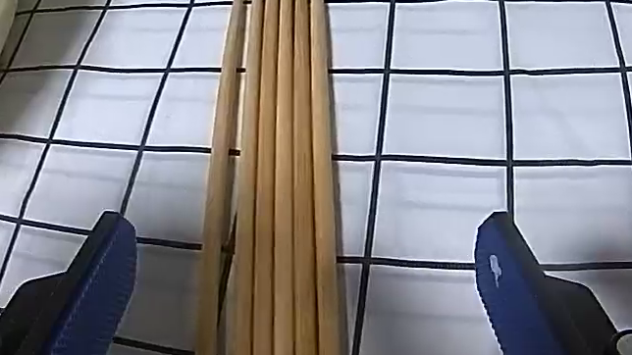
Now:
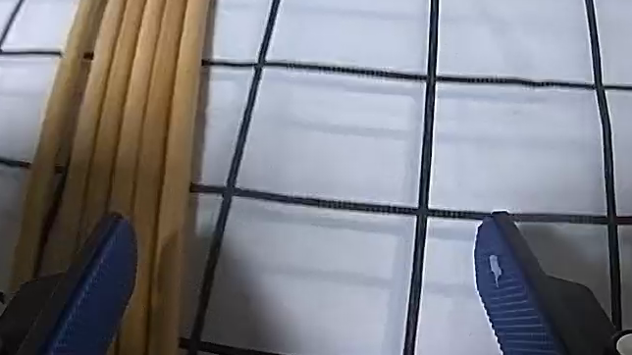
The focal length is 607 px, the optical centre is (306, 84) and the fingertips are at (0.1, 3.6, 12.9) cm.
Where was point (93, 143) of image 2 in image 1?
[253, 227]
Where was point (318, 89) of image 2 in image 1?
[425, 176]
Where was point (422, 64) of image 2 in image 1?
[502, 152]
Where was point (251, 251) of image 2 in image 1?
[386, 303]
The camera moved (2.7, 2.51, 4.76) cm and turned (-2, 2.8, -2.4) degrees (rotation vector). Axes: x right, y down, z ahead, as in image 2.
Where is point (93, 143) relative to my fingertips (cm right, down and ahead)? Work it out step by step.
Match in image 1: (253, 227)
Lens distortion: small
Corrected for the turn = (253, 227) rotated by (2, -2.8, 2.4) degrees = (218, 203)
Disparity in x = 218 - 93 = 125 px
Pixels from centre = 218 - 306 = -88 px
Depth = (focal length × move right - pixels from centre × move ahead) / disparity = (607 × 2.7 - (-88) × 4.76) / 125 = (1638.9 - (-418.88)) / 125 = 2057.78 / 125 = 16.5 cm
Right of the camera ≈ -6.1 cm
Down from the camera ≈ 1.7 cm
From the fingertips = (right, down, depth) - fingertips = (-6.1, 1.7, 16.5) - (0.1, 3.6, 12.9) = (-6.2, -1.9, 3.6) cm
Would the fingertips close on that exact spot? no
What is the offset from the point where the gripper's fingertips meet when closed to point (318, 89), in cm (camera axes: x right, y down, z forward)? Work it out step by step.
Match in image 1: (425, 176)
Lens distortion: small
Corrected for the turn = (425, 176) rotated by (2, -2.8, 2.4) degrees = (391, 158)
Disparity in x = 391 - 318 = 73 px
Pixels from centre = 391 - 306 = 85 px
Depth = (focal length × move right - pixels from centre × move ahead) / disparity = (607 × 2.7 - 85 × 4.76) / 73 = (1638.9 - 404.6) / 73 = 1234.3 / 73 = 16.9 cm
Right of the camera = (x - centre x) × depth / focal length = (318 - 306) × 16.9 / 607 = 0.3 cm
Down from the camera = (y - centre y) × depth / focal length = (89 - 84) × 16.9 / 607 = 0.1 cm
From the fingertips = (right, down, depth) - fingertips = (0.3, 0.1, 16.9) - (0.1, 3.6, 12.9) = (0.2, -3.5, 4.0) cm
Would the fingertips close on that exact spot? no
